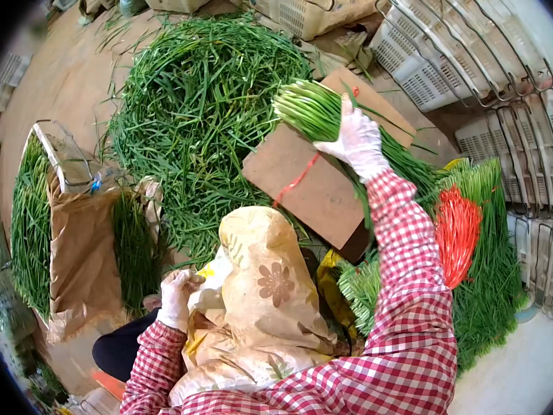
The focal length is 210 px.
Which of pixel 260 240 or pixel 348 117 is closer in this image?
pixel 260 240

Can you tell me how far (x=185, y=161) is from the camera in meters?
0.558

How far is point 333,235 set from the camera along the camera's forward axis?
434 mm

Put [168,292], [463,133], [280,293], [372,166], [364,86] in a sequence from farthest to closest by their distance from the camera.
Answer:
[463,133] > [364,86] > [168,292] > [372,166] > [280,293]

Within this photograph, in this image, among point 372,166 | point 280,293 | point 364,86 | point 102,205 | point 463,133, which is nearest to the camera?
point 280,293

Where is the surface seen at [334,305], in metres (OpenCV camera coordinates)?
(0.209, 0.361, 0.701)

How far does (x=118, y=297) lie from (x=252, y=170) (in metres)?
0.788

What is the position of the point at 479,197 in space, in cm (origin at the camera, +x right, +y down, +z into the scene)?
(72.8, -3.8, 49.9)

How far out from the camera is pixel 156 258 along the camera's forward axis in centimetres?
69.0

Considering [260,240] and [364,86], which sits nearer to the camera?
[260,240]

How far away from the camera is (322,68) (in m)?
0.640

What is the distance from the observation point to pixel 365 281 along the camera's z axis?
1.607ft

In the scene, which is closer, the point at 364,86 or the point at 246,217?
the point at 246,217

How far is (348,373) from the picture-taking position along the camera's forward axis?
0.164 metres

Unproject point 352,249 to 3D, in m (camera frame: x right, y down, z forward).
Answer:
(0.218, 0.121, 0.577)

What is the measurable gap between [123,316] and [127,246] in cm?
35.3

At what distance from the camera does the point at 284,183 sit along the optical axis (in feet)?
1.382

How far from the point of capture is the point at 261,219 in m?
0.306

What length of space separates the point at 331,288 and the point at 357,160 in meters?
0.520

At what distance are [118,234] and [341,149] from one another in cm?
76.0

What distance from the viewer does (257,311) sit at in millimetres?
258

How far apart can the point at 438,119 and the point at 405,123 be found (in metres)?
0.683

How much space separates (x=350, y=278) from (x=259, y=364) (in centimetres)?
40.8
